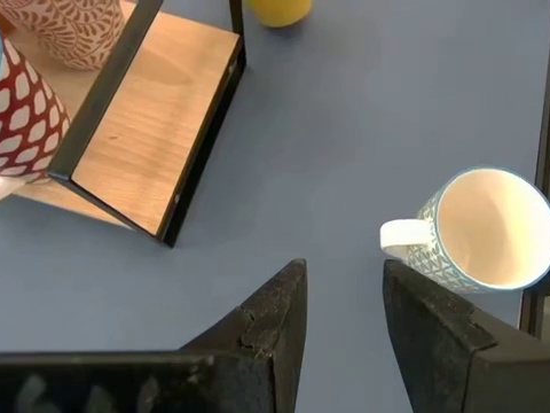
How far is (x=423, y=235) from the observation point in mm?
239

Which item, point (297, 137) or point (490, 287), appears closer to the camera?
point (490, 287)

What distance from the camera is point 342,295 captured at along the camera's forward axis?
32.4 centimetres

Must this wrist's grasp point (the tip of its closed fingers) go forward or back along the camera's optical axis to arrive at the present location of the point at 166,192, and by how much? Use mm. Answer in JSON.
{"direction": "forward", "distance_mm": 199}

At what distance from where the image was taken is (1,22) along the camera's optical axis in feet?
1.111

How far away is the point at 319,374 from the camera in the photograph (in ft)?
1.008

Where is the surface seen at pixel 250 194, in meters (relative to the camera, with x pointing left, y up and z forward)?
(0.022, 0.011, 0.350)

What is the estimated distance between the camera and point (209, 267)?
333 millimetres

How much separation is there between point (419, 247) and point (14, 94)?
0.882 feet

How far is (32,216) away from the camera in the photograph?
348mm

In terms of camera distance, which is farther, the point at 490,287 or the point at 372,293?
the point at 372,293

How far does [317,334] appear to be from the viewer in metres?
0.316

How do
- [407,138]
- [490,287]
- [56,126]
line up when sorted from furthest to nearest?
[407,138]
[56,126]
[490,287]

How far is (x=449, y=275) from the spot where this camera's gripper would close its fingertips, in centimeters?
16.0

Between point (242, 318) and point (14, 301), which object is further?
point (14, 301)

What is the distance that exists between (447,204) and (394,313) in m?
0.189

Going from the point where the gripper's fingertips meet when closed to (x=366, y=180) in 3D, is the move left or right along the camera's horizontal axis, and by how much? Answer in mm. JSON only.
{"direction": "right", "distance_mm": 67}

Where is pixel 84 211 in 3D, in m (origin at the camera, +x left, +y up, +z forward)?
(0.147, -0.004, 0.303)

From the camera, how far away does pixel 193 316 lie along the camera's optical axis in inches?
12.70

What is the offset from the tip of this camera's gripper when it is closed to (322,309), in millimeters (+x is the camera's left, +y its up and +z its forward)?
(-21, -69, 213)

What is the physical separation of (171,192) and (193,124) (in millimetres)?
62

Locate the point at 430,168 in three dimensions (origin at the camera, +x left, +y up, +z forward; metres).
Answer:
(-0.154, 0.038, 0.354)

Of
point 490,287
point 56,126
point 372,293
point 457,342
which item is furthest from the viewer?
point 372,293

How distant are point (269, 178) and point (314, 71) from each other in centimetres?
12.6

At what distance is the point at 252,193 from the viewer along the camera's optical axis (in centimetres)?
35.0

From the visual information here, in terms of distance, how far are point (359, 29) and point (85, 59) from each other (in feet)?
0.880

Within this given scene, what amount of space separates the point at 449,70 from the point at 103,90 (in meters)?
0.349
